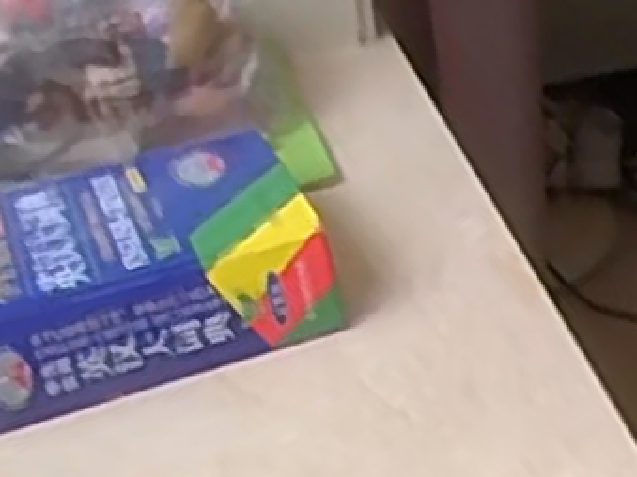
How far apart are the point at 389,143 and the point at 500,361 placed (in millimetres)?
284

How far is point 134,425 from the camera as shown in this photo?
743mm

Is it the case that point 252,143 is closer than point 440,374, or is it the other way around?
point 440,374

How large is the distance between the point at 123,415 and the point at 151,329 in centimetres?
5.1

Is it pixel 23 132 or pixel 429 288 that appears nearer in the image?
pixel 429 288

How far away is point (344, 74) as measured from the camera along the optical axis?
1084mm

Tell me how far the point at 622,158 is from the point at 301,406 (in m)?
1.291

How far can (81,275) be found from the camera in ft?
2.504

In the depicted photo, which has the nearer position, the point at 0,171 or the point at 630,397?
the point at 0,171

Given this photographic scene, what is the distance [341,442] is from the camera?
0.705 meters

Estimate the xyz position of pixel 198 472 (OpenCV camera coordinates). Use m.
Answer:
(-0.062, 0.122, 0.699)

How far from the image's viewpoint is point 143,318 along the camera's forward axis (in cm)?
74.4

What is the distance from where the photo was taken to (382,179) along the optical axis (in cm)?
93.9

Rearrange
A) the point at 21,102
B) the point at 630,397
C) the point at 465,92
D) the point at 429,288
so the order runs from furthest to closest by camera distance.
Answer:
the point at 630,397
the point at 465,92
the point at 21,102
the point at 429,288

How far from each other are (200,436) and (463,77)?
0.727m

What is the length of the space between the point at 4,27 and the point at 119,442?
12.77 inches

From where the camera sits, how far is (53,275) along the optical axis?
76.4 centimetres

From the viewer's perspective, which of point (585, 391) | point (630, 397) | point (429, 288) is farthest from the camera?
point (630, 397)

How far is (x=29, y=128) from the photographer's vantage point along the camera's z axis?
94.1 centimetres

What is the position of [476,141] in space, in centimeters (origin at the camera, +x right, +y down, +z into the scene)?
(16.6, -10.2, 138.8)

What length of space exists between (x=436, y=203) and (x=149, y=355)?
0.811ft

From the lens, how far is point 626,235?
75.92 inches

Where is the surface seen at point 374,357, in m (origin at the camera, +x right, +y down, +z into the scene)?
(0.032, 0.068, 0.755)
